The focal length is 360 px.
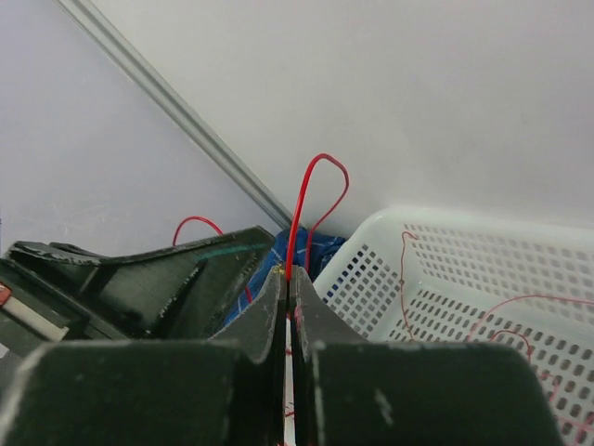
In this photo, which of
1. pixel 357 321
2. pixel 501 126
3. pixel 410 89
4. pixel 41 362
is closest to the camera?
pixel 41 362

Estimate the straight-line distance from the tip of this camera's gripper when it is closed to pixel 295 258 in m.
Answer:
0.424

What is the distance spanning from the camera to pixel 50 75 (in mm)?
514

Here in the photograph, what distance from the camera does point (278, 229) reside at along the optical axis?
2.399 ft

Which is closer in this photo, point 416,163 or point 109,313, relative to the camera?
point 109,313

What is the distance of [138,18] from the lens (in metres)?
0.457

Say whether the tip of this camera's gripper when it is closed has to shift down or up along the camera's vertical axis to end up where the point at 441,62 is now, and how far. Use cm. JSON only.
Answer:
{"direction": "up", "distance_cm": 12.8}

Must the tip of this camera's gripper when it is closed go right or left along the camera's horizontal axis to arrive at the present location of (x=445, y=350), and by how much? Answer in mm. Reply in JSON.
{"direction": "right", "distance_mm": 16}

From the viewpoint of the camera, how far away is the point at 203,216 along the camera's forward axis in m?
0.651

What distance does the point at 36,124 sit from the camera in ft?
1.681

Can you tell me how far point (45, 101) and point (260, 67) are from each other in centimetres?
34.9

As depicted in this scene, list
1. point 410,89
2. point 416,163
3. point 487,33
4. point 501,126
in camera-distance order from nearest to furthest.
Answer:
point 487,33 < point 501,126 < point 410,89 < point 416,163

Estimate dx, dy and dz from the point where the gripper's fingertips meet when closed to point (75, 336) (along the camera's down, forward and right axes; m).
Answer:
(0.028, 0.006, -0.093)

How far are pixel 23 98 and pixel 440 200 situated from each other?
564 millimetres

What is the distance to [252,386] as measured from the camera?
0.149ft

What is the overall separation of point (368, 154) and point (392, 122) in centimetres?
6.6

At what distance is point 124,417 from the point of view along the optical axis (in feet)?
0.098

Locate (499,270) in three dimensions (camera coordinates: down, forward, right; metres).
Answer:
(0.046, 0.351, 0.199)

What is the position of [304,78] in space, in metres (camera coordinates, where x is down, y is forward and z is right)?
(-0.139, 0.346, 0.009)

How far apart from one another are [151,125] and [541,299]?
577 millimetres

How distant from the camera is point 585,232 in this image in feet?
0.879

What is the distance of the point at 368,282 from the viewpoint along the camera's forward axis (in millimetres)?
453

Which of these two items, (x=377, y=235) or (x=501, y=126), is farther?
(x=377, y=235)

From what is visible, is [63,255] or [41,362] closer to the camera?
[41,362]

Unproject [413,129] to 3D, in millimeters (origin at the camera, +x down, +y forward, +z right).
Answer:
(-80, 308, 101)

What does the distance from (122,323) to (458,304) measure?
1.192ft

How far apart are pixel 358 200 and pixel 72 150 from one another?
428 mm
